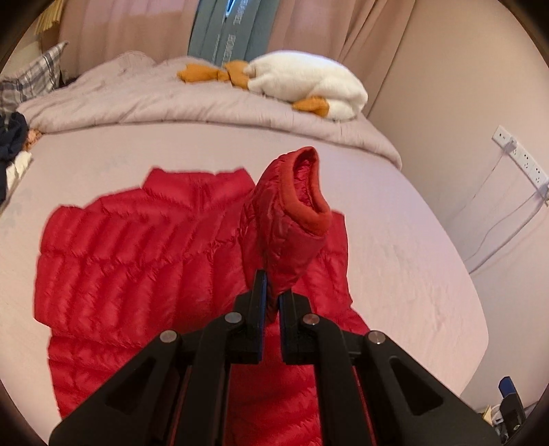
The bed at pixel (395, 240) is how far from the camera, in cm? Approximately 41.2 centimetres
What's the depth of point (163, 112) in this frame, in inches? Approximately 18.6 inches
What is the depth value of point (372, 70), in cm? Approximately 103.4 centimetres
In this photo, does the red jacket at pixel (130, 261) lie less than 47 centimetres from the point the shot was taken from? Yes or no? Yes
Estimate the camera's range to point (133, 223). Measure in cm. Approximately 22.8 centimetres
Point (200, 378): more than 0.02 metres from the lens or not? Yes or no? Yes
